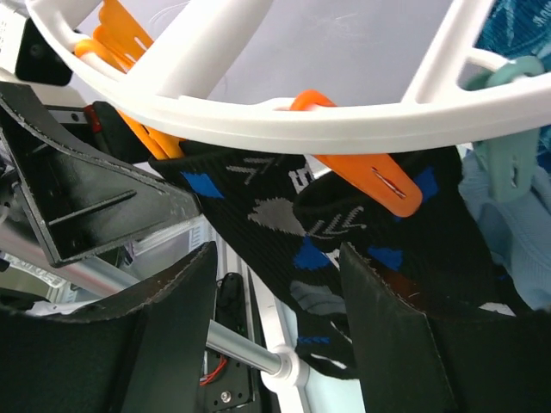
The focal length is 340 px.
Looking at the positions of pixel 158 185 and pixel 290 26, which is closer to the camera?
pixel 158 185

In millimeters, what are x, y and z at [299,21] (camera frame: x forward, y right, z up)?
(435, -4, 262)

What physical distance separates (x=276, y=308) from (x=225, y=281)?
100 mm

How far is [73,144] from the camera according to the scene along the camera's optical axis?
0.172 metres

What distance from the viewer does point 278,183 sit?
16.5 cm

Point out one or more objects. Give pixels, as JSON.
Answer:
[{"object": "white round hanger", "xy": [258, 117]}, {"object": "orange clip", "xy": [370, 176]}]

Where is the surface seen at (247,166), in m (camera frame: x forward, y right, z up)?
(0.155, -0.025, 0.023)

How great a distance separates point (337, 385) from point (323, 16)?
477 millimetres

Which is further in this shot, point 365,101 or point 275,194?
point 365,101

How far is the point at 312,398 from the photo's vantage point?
414 mm

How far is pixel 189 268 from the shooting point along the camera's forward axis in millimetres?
119

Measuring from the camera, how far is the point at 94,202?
0.619ft

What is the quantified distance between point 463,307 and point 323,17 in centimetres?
45.2

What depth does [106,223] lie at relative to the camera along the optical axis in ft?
0.626

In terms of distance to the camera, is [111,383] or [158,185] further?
[158,185]

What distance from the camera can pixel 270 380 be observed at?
16.73 inches

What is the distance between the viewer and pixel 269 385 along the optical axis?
42.4 centimetres
